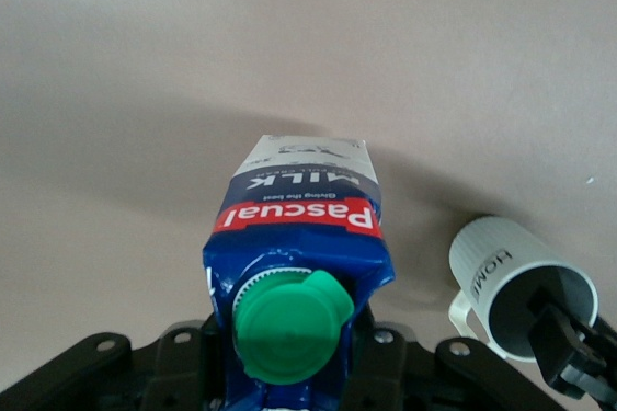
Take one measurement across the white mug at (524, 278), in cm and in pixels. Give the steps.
Physical span ~ 7.5 cm
Edges: (486, 331), (547, 248)
Span in the image = sqrt((547 - 486)**2 + (331 - 248)**2) = 103 px
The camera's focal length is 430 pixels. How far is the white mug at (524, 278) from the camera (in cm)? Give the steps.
Depth = focal length * physical span / span in the image = 430 * 7.5 / 103 = 31.3 cm
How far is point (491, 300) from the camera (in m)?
0.296
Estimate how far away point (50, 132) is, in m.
0.350
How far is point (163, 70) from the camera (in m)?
0.340
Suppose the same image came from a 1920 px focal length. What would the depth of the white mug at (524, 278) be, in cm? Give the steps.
Depth = focal length * physical span / span in the image = 1920 * 7.5 / 103 = 139.8 cm
